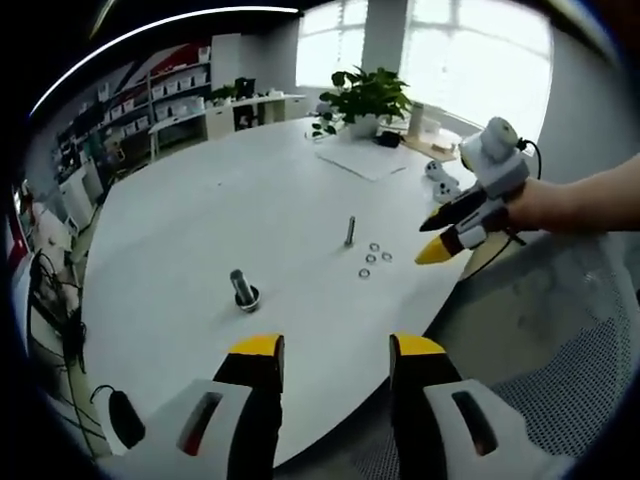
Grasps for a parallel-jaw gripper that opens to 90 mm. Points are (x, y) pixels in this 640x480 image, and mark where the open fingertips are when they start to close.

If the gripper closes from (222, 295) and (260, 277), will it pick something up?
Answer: Yes

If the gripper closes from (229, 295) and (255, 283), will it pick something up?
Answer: Yes

